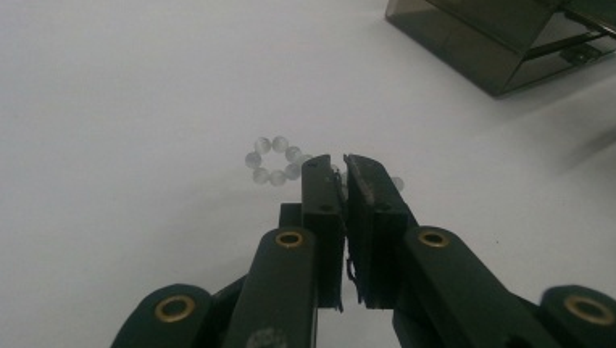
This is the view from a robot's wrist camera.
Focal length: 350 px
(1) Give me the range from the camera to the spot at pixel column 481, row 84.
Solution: 11.3 inches.
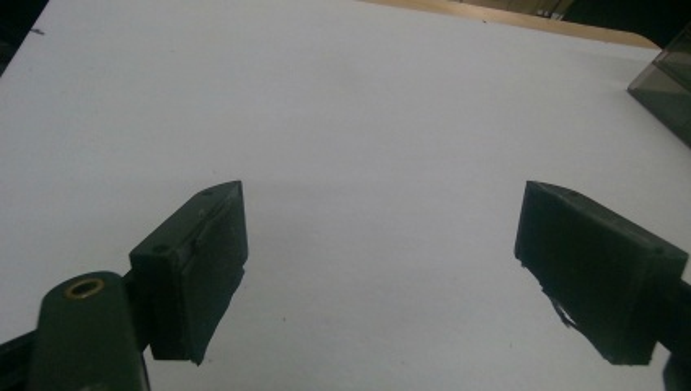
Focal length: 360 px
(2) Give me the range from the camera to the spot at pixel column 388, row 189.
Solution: 8.2 inches.
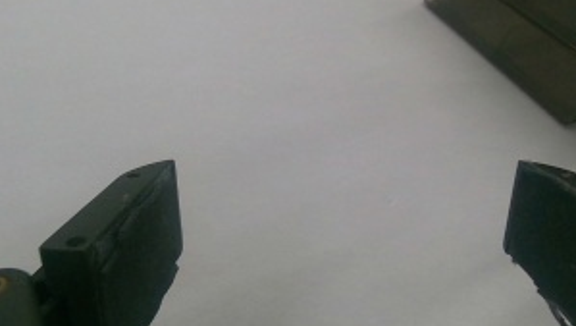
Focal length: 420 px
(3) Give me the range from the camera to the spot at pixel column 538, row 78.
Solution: 9.7 inches.
